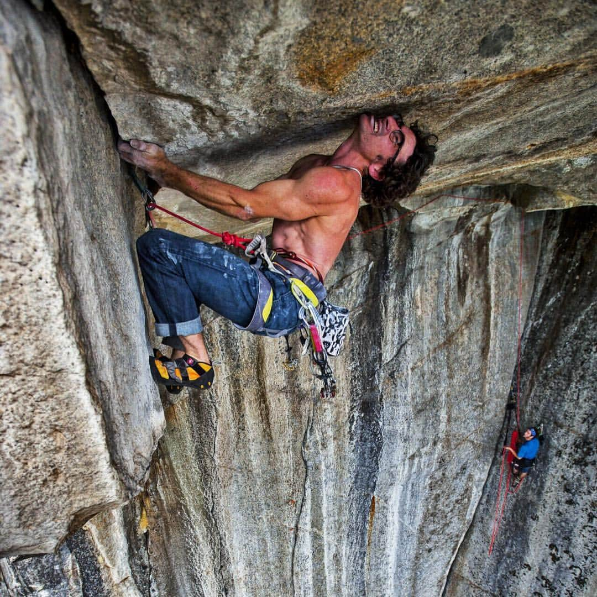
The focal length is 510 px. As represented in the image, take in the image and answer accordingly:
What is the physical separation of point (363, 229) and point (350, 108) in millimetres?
1854

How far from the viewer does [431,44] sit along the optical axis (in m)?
2.07

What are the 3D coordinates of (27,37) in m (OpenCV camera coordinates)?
(-0.82, -0.79, 1.53)

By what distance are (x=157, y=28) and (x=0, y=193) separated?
79 centimetres

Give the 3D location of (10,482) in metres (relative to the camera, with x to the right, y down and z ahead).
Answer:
(-1.18, 0.75, 2.08)

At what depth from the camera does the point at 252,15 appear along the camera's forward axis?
1.79 metres

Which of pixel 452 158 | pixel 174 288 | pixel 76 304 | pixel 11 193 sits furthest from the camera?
pixel 452 158

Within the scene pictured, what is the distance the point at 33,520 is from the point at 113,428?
1.72 ft

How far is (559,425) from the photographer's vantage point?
4.80 m

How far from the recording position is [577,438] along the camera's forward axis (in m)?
4.68

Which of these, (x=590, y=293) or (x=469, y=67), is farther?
(x=590, y=293)

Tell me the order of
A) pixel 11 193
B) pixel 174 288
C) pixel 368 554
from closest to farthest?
pixel 11 193, pixel 174 288, pixel 368 554

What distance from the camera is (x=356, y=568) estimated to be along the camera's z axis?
513 centimetres

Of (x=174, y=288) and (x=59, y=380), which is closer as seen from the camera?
(x=59, y=380)

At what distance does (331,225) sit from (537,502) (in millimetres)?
3994

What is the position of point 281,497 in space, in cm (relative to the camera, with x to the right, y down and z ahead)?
(-16, 178, 453)

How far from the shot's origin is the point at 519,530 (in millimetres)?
5242

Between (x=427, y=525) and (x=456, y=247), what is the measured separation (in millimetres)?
3007

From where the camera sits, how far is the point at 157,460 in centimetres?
397

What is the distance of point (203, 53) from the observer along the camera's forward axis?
1.92 m

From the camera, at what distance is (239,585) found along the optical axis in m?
4.58

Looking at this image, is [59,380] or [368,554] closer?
[59,380]

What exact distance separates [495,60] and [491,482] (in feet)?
15.3
